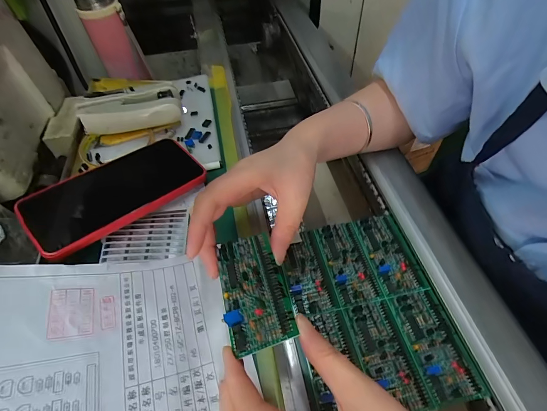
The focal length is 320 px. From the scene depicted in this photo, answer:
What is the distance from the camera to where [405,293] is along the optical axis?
276mm

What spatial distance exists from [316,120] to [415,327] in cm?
20.0

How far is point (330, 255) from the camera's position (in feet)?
0.987

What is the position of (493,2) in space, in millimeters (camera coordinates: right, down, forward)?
(134, -123, 192)

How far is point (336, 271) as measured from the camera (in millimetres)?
292

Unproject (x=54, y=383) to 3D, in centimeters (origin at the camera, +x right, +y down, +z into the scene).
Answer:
(-14.1, 11.5, 20.3)

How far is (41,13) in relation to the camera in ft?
1.723

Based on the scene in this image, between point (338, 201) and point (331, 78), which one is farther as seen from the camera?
point (331, 78)

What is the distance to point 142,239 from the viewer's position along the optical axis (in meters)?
0.300

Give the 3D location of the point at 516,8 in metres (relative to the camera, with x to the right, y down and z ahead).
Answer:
(0.142, -0.115, 0.185)

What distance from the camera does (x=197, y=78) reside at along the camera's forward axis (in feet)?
1.484

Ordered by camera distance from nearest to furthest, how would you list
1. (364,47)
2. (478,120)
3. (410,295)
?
(478,120) < (410,295) < (364,47)

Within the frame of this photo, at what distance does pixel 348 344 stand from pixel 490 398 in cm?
10.4

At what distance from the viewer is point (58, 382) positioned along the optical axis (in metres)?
0.205

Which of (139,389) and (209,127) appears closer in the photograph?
(139,389)

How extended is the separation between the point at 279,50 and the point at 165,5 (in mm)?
419

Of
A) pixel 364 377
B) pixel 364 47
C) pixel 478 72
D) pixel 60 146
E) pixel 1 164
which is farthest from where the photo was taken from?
pixel 364 47

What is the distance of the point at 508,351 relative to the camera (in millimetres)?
235

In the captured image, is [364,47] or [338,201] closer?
[338,201]

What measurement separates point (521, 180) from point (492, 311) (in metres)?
0.108

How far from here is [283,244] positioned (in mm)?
231

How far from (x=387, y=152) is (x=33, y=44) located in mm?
548

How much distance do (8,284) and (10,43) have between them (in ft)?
1.280
